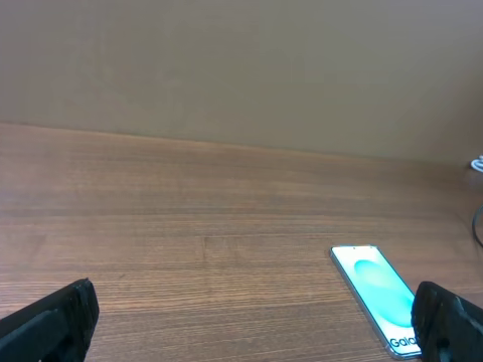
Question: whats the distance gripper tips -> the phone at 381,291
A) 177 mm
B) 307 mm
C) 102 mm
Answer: B)

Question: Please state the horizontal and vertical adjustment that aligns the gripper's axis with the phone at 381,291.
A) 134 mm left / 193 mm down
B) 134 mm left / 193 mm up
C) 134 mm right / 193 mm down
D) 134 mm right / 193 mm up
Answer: C)

